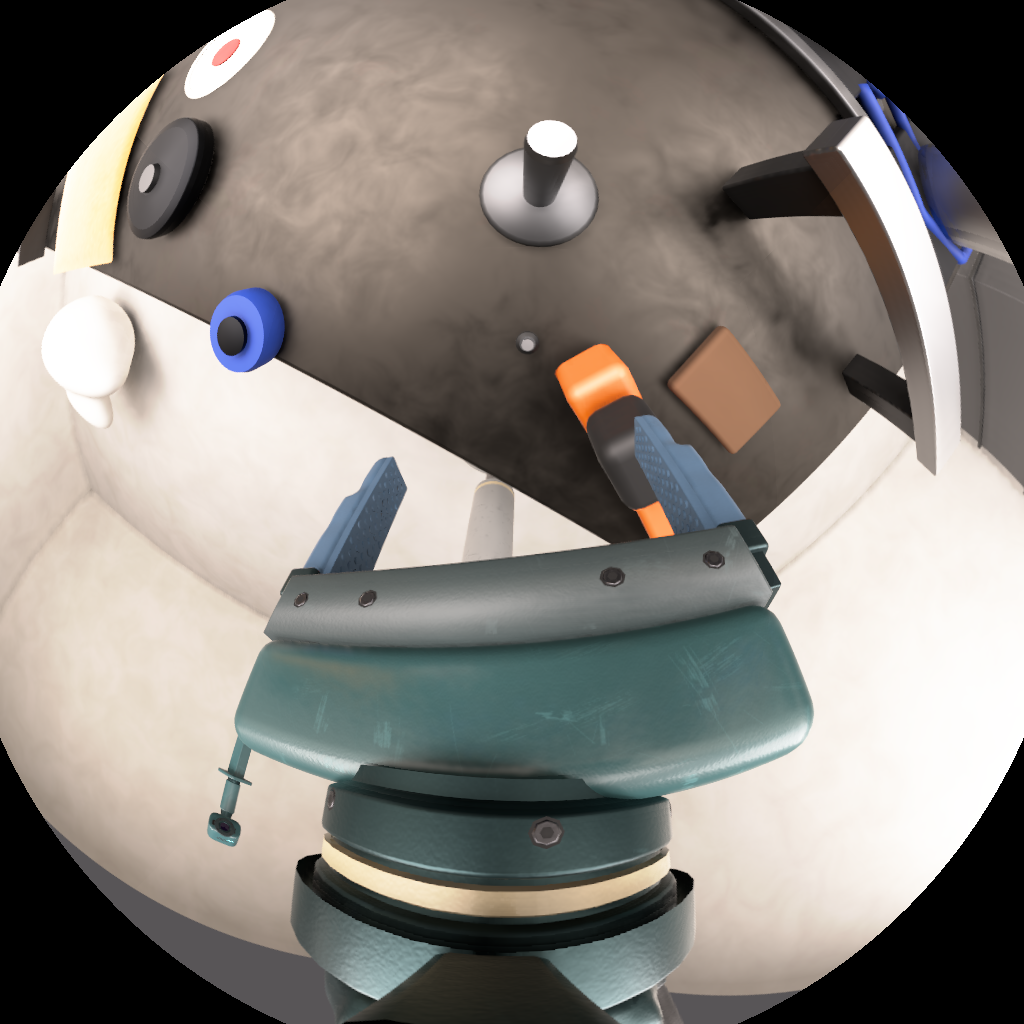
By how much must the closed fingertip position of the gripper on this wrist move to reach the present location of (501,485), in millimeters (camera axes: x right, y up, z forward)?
(-29, 45, 760)

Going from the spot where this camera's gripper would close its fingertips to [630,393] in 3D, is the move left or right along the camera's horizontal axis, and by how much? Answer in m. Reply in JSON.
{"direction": "right", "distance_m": 0.098}

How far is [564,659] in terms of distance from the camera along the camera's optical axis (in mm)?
48

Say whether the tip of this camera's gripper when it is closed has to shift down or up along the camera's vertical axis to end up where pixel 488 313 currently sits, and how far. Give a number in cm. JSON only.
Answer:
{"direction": "up", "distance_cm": 17.1}

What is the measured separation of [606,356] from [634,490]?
11.8 centimetres

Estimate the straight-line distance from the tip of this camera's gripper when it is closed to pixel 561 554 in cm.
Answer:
9.2

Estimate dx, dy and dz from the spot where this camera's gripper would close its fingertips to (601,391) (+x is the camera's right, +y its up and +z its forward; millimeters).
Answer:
(72, 71, 106)

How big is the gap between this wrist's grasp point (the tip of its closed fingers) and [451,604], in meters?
0.100

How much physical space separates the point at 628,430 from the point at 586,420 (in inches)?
2.41

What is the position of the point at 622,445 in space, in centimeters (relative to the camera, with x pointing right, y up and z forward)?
(7.7, 4.6, 22.3)

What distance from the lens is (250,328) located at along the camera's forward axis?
0.835 ft

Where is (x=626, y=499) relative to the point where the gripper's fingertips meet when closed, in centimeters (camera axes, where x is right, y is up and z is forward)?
(9.2, -1.7, 11.0)

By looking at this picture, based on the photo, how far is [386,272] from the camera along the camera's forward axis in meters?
0.264

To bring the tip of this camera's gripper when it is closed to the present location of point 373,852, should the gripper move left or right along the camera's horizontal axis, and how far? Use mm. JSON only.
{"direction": "left", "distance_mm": 17}

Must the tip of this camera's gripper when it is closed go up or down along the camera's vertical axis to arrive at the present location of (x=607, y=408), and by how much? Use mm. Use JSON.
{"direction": "up", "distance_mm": 55}

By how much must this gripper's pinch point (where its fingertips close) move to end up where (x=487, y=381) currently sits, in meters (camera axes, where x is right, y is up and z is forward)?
(-0.027, 0.113, 0.193)

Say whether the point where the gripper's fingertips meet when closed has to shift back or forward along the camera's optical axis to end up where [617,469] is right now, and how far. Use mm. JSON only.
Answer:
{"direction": "forward", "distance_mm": 83}

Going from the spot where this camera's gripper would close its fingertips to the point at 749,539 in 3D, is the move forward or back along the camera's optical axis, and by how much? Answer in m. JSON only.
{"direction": "back", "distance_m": 0.080}

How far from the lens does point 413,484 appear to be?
1471 mm

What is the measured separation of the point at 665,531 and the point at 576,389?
9.23 inches
